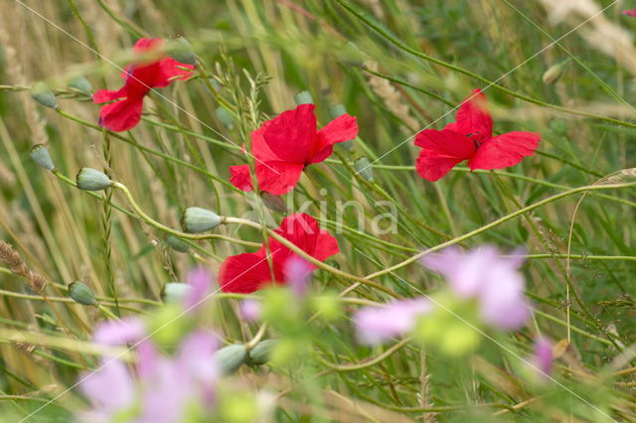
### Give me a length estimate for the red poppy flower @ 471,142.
About 6.0 centimeters, I think.

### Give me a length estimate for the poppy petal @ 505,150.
About 3.7 centimeters, I think.

